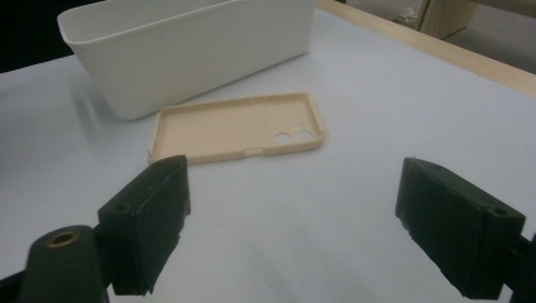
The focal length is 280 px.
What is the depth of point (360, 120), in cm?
28.6
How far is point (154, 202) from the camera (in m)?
0.071
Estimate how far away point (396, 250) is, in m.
0.193
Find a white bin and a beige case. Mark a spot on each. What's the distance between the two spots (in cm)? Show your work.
White bin: pixel (161, 49), depth ≈ 26.5 cm
Beige case: pixel (229, 129), depth ≈ 28.4 cm
Offset across the image ≈ 9.9 cm
Depth offset = 28.4 − 26.5 = 1.9 cm
Total distance = √(offset across the image² + depth offset²) = √(9.9² + 1.9²) = 10.1 cm
